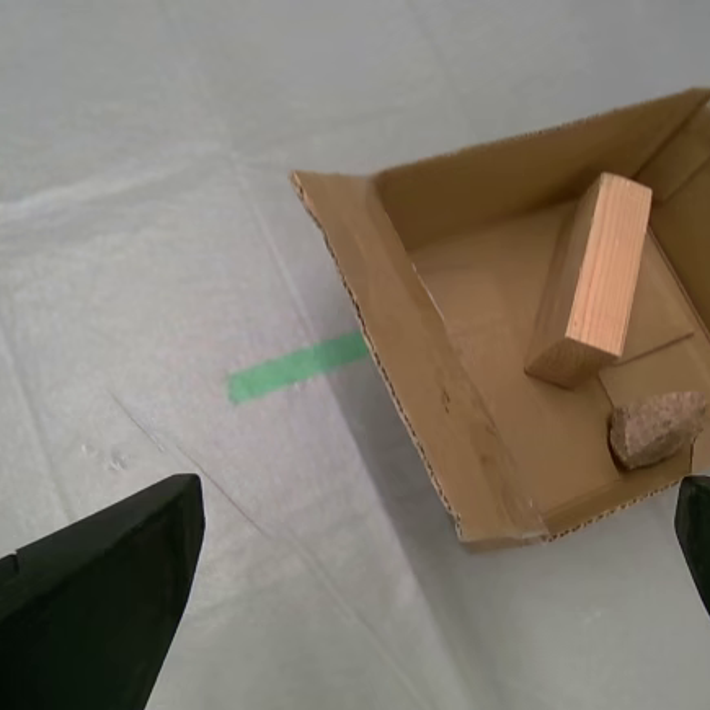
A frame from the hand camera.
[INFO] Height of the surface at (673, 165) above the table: 0.058 metres
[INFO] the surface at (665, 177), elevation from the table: 0.046 metres
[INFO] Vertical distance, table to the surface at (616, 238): 0.068 metres
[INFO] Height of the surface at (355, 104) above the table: 0.000 metres
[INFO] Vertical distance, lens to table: 0.385 metres
